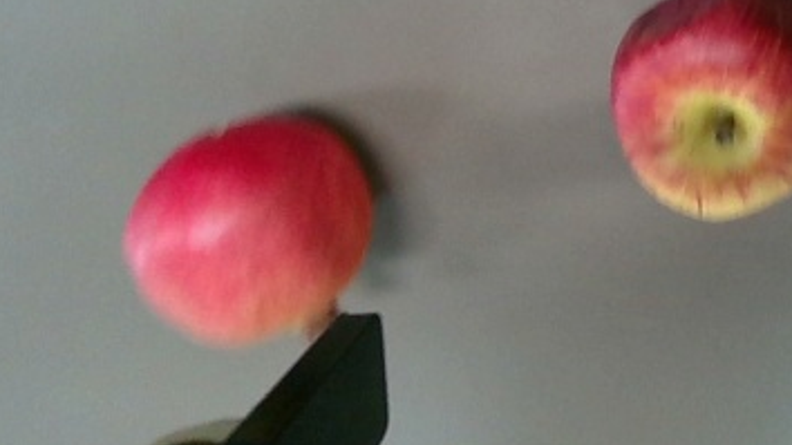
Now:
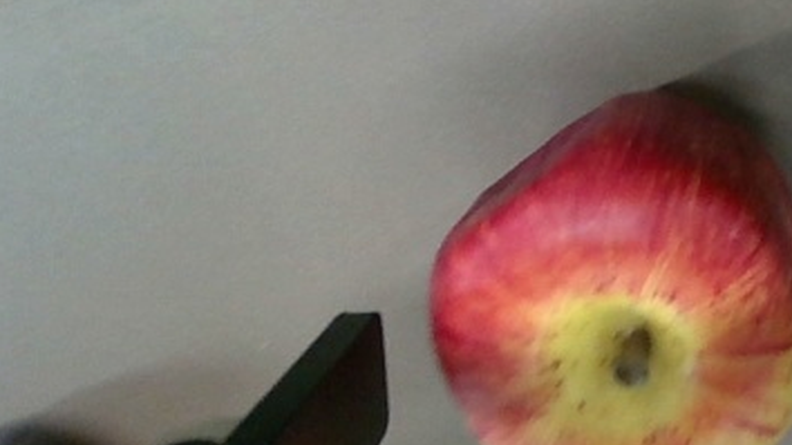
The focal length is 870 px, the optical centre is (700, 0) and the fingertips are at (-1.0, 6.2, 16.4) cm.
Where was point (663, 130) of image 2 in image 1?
[762, 7]
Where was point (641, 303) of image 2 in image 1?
[736, 101]
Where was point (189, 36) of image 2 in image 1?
out of view
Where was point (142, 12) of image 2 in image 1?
out of view
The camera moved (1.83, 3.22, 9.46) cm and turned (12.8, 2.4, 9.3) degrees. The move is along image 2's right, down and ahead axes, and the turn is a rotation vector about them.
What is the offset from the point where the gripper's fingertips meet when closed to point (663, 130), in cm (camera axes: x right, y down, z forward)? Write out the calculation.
Match in image 1: (762, 7)
Lens distortion: small
With the camera's turn undone = (762, 7) rotated by (-12.8, -2.4, -9.3) degrees = (743, 196)
Shift in x = 743 − 663 = 80 px
Pixels from centre = 743 − 700 = 43 px
Depth = (focal length × move right − pixels from centre × move ahead) / shift = (870 × 1.83 − 43 × 9.46) / 80 = (1592.1 − 406.78) / 80 = 1185.32 / 80 = 14.8 cm
Right of the camera = (x − centre x) × depth / focal length = (663 − 700) × 14.8 / 870 = -0.6 cm
Down from the camera = (y − centre y) × depth / focal length = (130 − 0) × 14.8 / 870 = 2.2 cm
From the fingertips = (right, down, depth) − fingertips = (-0.6, 2.2, 14.8) − (-1.0, 6.2, 16.4) = (0.4, -4.0, -1.6) cm
If I closed now, would that point be between the fingertips? no
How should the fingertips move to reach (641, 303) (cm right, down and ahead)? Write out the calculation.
Match in image 1: (736, 101)
Lens distortion: small
With the camera's turn undone = (736, 101) rotated by (-12.8, -2.4, -9.3) degrees = (733, 301)
Shift in x = 733 − 641 = 92 px
Pixels from centre = 733 − 700 = 33 px
Depth = (focal length × move right − pixels from centre × move ahead) / shift = (870 × 1.83 − 33 × 9.46) / 92 = (1592.1 − 312.18) / 92 = 1279.92 / 92 = 13.9 cm
Right of the camera = (x − centre x) × depth / focal length = (641 − 700) × 13.9 / 870 = -0.9 cm
Down from the camera = (y − centre y) × depth / focal length = (303 − 0) × 13.9 / 870 = 4.8 cm
From the fingertips = (right, down, depth) − fingertips = (-0.9, 4.8, 13.9) − (-1.0, 6.2, 16.4) = (0.1, -1.4, -2.5) cm
If I closed now, would that point be between the fingertips? maybe
